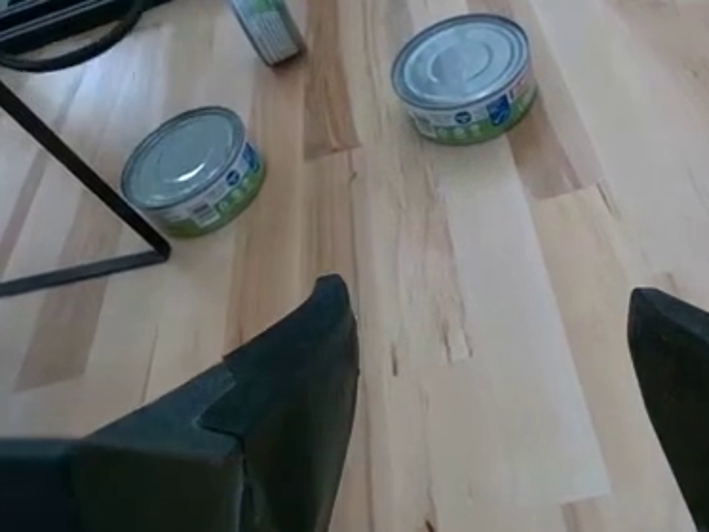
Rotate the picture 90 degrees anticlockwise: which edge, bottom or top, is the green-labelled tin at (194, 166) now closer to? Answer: bottom
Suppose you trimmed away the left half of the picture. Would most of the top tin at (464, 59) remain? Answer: yes
